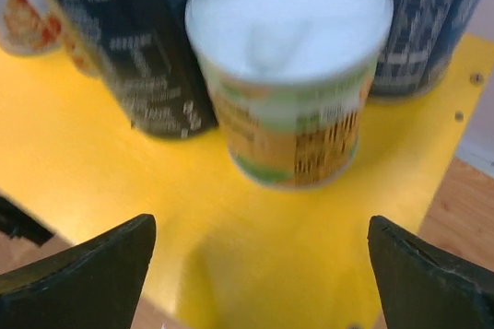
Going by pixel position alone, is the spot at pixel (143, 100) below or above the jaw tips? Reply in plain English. In the picture, the spot at pixel (143, 100) is above the jaw tips.
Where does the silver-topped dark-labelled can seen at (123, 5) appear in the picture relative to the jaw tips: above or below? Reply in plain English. The silver-topped dark-labelled can seen at (123, 5) appears above the jaw tips in the picture.
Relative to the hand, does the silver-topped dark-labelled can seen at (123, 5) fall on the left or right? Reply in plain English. Left, that's it.
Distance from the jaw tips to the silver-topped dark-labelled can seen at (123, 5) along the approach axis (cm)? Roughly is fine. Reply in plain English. The silver-topped dark-labelled can seen at (123, 5) is 5 cm ahead.
